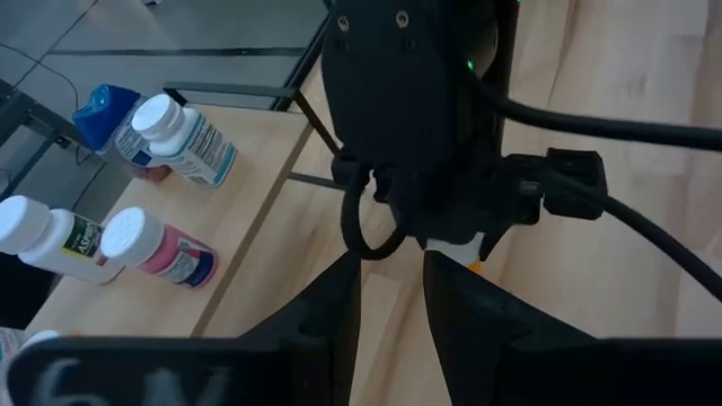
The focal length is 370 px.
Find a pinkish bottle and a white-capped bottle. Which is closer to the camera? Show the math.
Pinkish bottle: pixel (147, 244), depth ≈ 25.2 cm
White-capped bottle: pixel (51, 237), depth ≈ 29.5 cm
Comparison: 25.2 < 29.5
Closer: pinkish bottle
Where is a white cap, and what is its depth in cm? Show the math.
Position in the image: (24, 212)
Edges: (25, 197), (25, 249)
Span in the image = 249 - 197 = 52 px
True span ≈ 4.2 cm
Depth = focal length · true span / span in the image = 370 · 4.2 / 52 = 29.9 cm
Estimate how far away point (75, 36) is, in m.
3.613
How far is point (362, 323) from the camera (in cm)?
39.0
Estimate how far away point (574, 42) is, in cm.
46.9
